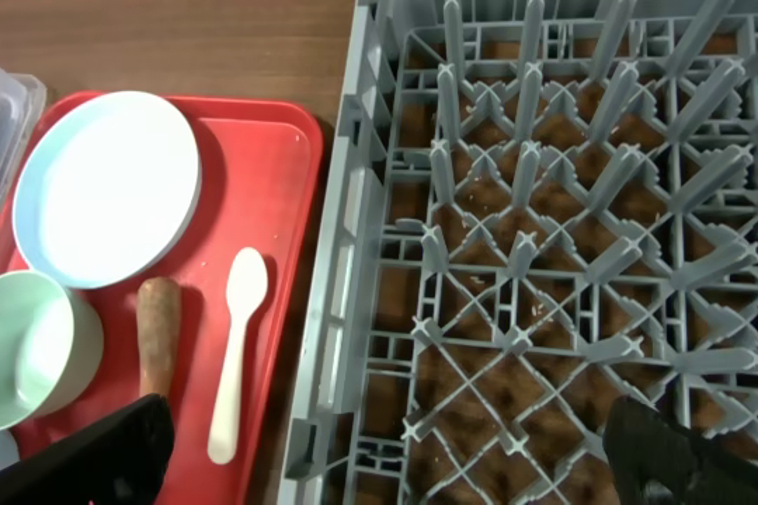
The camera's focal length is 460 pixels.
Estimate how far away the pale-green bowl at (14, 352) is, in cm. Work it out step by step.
Real size ≈ 12.0 cm
Edges: (23, 271), (23, 420)
Apparent size = 420 − 271 = 149 px
Depth = focal length × real size / apparent size = 460 × 12.0 / 149 = 37.0 cm
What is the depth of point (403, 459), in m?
0.293
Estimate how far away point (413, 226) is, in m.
0.337
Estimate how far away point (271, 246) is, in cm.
37.0
